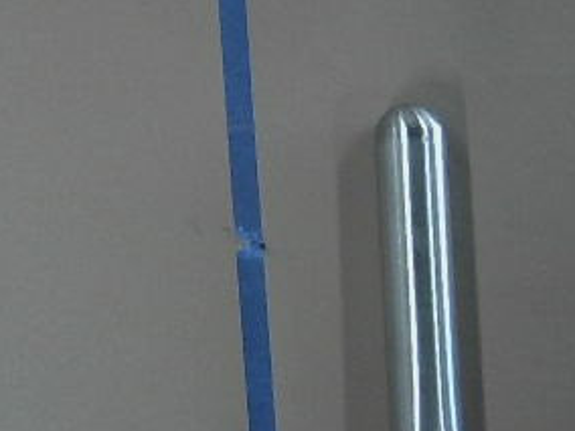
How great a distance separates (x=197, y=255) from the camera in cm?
34.5

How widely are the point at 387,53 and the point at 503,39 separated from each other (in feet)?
0.138

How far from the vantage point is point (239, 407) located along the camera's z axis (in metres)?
0.352

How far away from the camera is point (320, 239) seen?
13.72 inches

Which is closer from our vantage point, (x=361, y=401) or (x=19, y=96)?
(x=19, y=96)

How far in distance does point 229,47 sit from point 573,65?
12.5cm

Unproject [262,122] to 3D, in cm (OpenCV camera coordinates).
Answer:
(-0.9, -3.4, 34.2)

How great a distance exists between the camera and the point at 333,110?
345mm

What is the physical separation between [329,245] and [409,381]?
0.056m

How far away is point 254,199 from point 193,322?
0.051 m

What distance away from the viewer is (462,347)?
35.7 centimetres

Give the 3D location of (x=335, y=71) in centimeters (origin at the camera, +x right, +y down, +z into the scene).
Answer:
(1.7, -5.2, 34.3)

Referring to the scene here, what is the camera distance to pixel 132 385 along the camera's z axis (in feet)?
1.138

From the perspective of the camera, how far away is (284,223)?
347mm

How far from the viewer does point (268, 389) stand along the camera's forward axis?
352mm

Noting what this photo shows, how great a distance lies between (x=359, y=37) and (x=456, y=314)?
107mm

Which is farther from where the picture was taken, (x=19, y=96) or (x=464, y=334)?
(x=464, y=334)

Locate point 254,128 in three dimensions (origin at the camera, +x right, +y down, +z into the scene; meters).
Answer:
(-0.012, -0.032, 0.342)

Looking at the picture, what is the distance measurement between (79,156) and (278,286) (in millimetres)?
87

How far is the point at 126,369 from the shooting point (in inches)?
13.63
